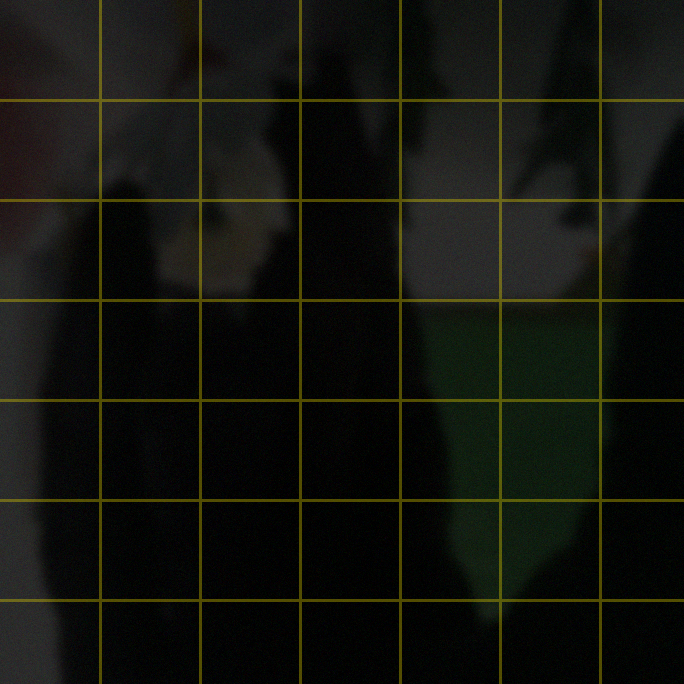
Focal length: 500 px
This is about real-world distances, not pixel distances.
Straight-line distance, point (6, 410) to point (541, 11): 3045 millimetres.
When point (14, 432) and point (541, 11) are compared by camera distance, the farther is point (14, 432).
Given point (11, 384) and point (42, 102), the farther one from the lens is point (11, 384).
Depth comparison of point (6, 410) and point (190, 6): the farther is point (6, 410).
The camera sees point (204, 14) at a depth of 103 millimetres.
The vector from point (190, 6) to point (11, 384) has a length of 2998 millimetres.
